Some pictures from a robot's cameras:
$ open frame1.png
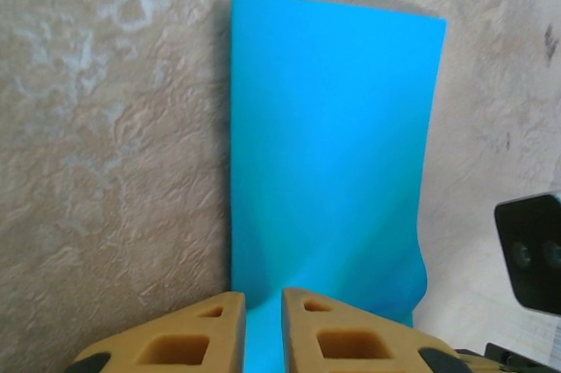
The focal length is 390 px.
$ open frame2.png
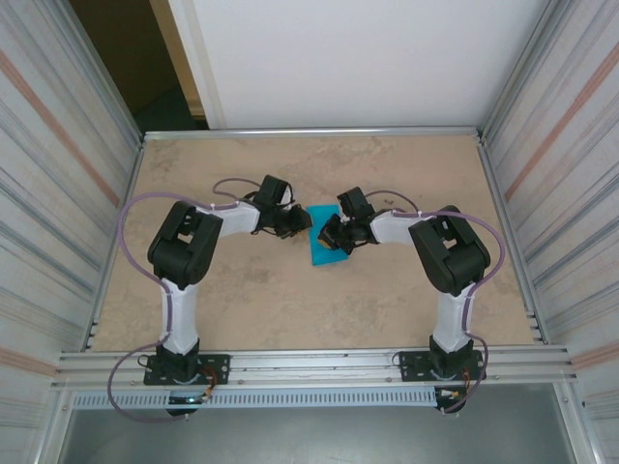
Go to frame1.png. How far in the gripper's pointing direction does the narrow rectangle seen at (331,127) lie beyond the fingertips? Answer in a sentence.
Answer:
Measured along the approach axis, the fingertips are short of the narrow rectangle seen at (331,127) by 3.0 centimetres.
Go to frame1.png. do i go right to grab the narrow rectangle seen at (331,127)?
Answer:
yes
